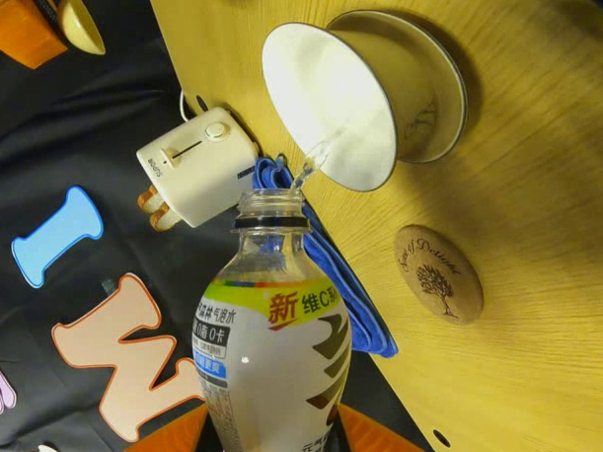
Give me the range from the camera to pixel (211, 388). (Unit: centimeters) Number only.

8.7

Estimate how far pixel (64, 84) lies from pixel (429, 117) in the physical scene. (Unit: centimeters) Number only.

100.7

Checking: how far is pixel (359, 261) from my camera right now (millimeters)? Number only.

371

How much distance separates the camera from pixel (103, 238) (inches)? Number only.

27.5

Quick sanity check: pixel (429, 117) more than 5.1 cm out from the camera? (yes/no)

Yes.

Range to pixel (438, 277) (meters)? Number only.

0.228

